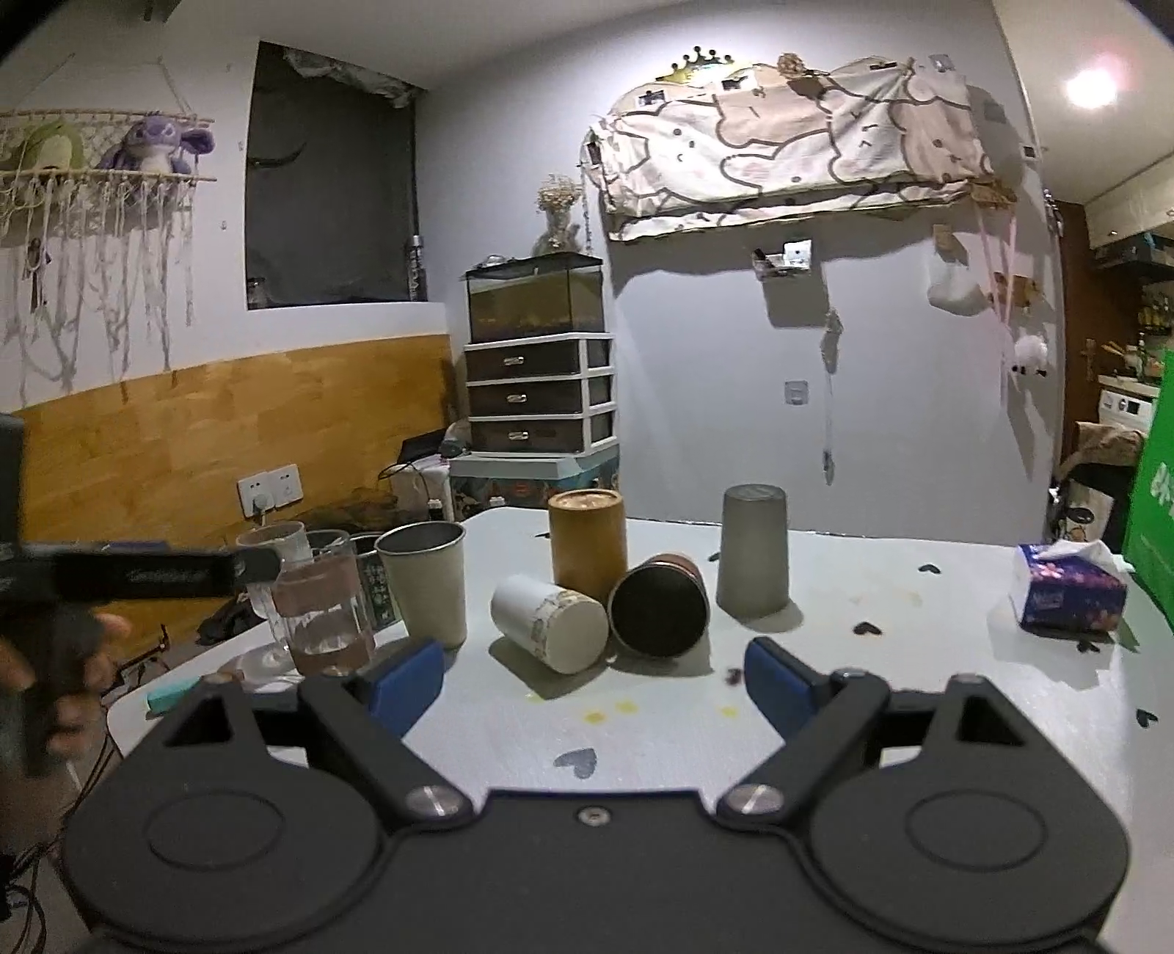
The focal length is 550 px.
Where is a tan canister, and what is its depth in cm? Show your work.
Location: (588, 547)
Edges: (550, 549), (627, 545)
Size in pixels = √((627 − 550)² + (549 − 545)²) = 77 px
True size ≈ 6.9 cm
Depth = focal length × true size / size in pixels = 550 × 6.9 / 77 = 49.3 cm
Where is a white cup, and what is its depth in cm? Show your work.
Location: (547, 624)
Edges: (536, 658), (560, 587)
Size in pixels = √((560 − 536)² + (658 − 587)²) = 75 px
True size ≈ 6.0 cm
Depth = focal length × true size / size in pixels = 550 × 6.0 / 75 = 44.0 cm
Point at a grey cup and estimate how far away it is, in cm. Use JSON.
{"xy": [756, 547], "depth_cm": 49.3}
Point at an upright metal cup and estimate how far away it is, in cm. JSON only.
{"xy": [426, 580], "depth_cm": 45.2}
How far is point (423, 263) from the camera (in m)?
1.559
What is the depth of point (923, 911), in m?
0.033
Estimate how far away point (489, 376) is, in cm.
131.5
